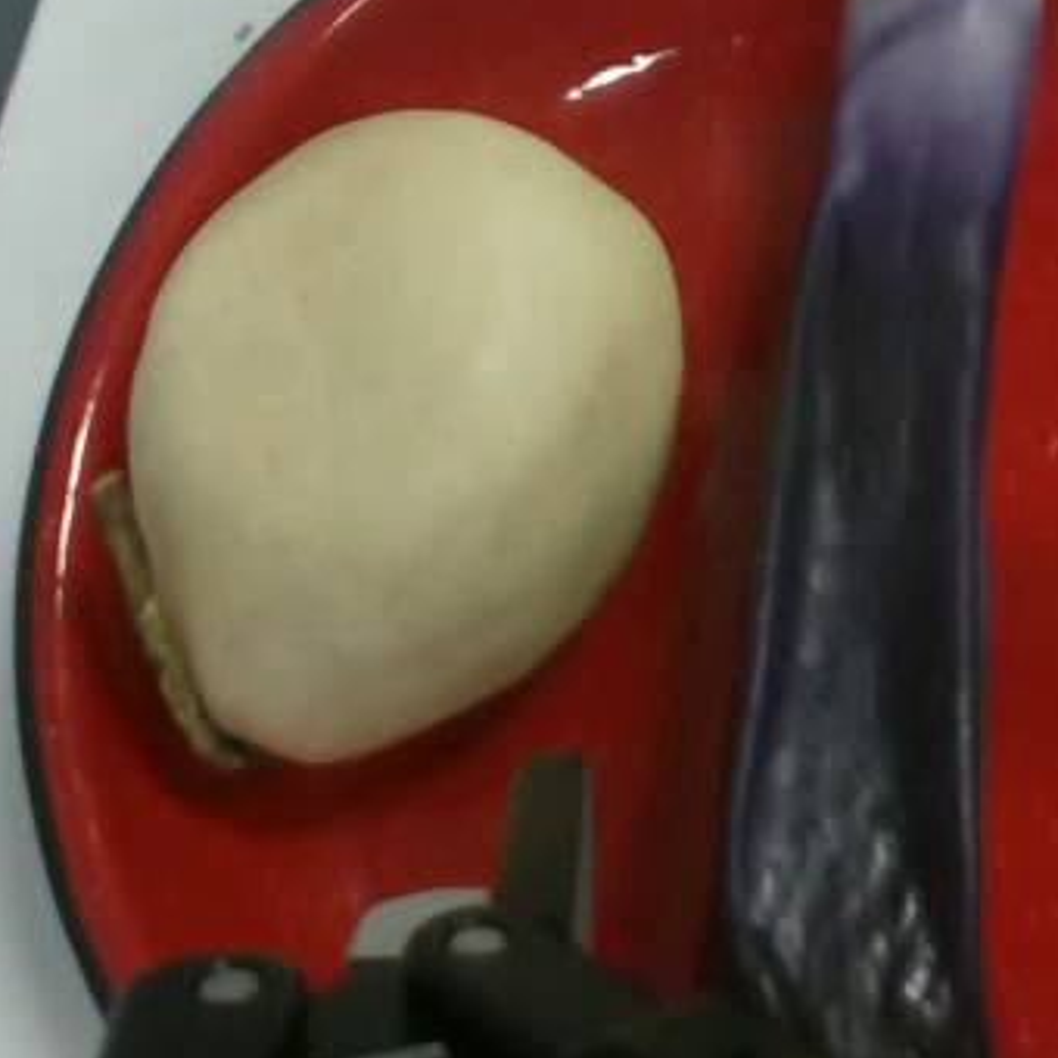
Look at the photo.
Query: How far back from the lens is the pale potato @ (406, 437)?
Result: 24.0 centimetres
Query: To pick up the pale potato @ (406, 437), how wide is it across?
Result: 7.3 centimetres
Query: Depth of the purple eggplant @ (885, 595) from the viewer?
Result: 25.0 centimetres
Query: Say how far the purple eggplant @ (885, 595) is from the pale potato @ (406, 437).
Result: 6.6 centimetres
